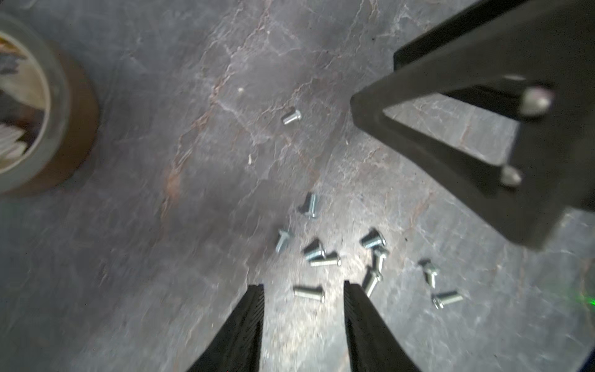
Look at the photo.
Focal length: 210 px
**Question:** Give the end-effector-frame move to the long silver screw near x=294, y=117, all three parts. Answer in mm. Use signs: + is right and down and forward.
**Answer:** [-4, -60, +87]

